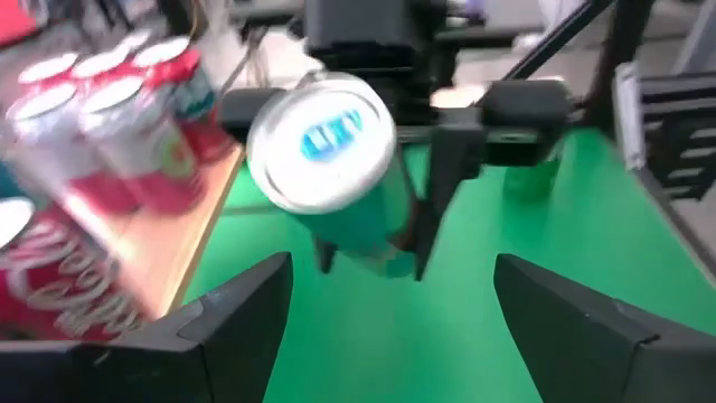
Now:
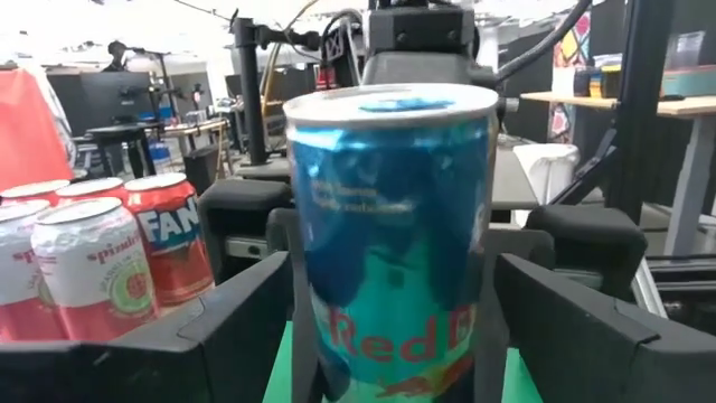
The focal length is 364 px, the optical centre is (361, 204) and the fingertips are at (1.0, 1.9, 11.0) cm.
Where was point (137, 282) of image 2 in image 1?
[177, 152]
